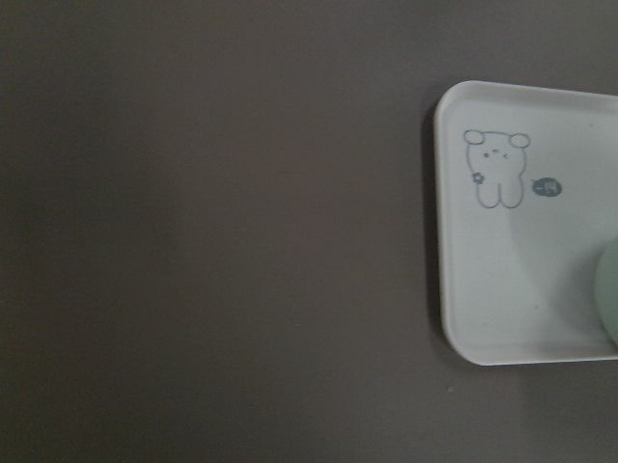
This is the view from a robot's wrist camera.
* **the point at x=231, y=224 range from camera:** 31.5 cm
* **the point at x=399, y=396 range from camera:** 33.4 cm
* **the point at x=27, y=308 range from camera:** 28.6 cm
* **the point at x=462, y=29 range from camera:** 36.1 cm
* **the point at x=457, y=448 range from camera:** 34.1 cm
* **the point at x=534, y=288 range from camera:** 36.2 cm
